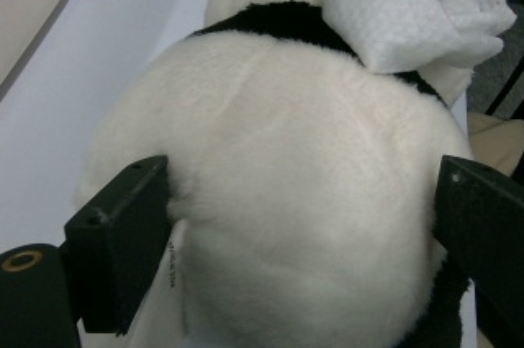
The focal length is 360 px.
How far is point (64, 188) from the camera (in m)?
0.217
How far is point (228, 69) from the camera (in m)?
0.105
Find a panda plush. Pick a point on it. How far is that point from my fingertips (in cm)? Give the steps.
Where the fingertips would meet: pixel (303, 175), depth ~ 11.4 cm
Panda plush: pixel (303, 139), depth ~ 9.4 cm
Ahead = object depth - fingertip depth = 9.4 - 11.4 = -2.0 cm
Right of the fingertips ~ -0.2 cm
Down from the fingertips ~ -1.1 cm
Total distance = sqrt(ahead**2 + right**2 + down**2) = sqrt((-2.0)**2 + (-0.2)**2 + (-1.1)**2) = 2.3 cm
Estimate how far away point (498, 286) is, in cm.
7.2
